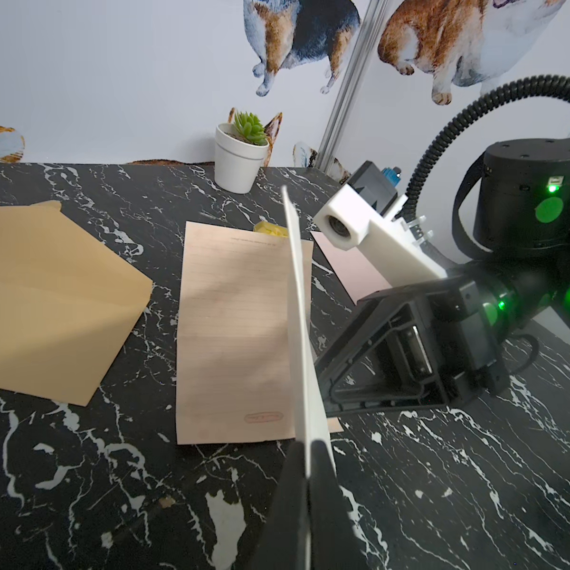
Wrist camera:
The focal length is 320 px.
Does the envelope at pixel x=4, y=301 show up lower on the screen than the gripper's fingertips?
No
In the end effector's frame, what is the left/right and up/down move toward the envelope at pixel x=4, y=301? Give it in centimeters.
Left: 24.9 centimeters and down: 4.6 centimeters
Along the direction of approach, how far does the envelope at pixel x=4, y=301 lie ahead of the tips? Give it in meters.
0.161 meters
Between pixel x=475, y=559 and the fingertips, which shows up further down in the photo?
Pixel x=475, y=559
